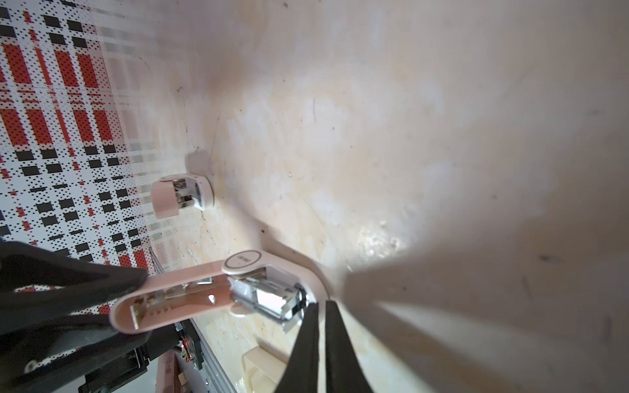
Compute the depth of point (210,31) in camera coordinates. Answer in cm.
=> about 12.9 cm
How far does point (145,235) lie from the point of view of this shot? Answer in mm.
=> about 666 mm
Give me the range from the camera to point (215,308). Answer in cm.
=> about 12.6 cm
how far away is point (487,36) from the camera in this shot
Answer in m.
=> about 0.047 m
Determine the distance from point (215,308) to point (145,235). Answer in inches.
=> about 28.2 in
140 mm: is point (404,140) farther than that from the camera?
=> nope
